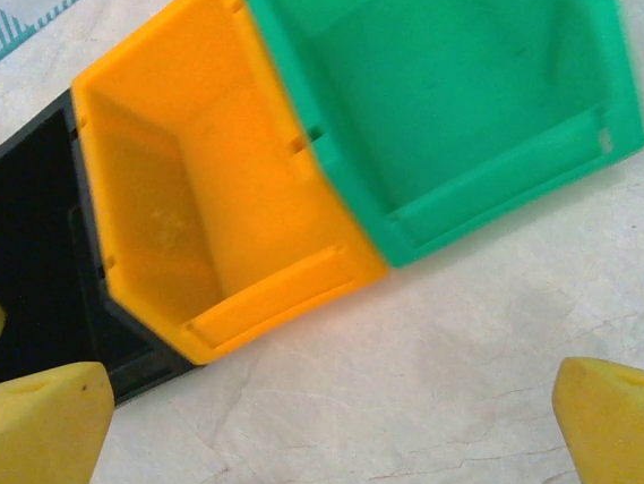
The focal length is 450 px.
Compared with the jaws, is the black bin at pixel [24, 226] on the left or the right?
left

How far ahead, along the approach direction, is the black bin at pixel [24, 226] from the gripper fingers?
about 0.208 m

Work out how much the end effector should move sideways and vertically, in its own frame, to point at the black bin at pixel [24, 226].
left: 0.215 m, then down: 0.072 m

